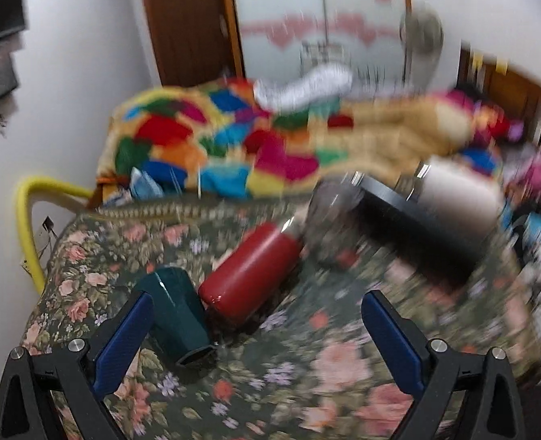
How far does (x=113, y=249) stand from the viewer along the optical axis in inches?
17.83

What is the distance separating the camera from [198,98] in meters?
0.825

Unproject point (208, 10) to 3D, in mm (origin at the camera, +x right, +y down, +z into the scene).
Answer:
(-589, -2116, 1786)

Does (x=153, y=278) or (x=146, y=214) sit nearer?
(x=153, y=278)

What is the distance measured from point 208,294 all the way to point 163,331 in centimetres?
5.7

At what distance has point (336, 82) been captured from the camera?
2.689ft

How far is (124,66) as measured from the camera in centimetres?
165.4

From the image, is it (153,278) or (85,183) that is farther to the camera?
(85,183)

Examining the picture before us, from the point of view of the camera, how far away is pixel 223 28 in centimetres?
194.2

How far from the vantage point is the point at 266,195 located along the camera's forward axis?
20.80 inches

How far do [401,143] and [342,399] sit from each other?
61.8 centimetres

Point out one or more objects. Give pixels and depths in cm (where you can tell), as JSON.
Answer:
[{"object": "floral bedspread", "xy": [278, 386], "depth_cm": 20.4}, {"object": "black cup", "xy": [419, 232], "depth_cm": 25.4}, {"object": "clear cup", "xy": [328, 220]}, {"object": "red cup", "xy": [253, 269], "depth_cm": 23.9}, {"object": "white cup", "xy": [460, 196], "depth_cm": 26.1}, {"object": "dark green cup", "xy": [177, 317], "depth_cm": 20.4}]

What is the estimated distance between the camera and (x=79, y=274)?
352mm

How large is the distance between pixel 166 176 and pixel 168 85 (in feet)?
8.034

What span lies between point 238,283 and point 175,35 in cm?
279.5

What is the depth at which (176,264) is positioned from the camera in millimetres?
317

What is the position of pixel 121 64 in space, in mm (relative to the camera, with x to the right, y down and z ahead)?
(-1304, -1397, 1598)

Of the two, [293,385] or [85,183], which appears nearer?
[293,385]
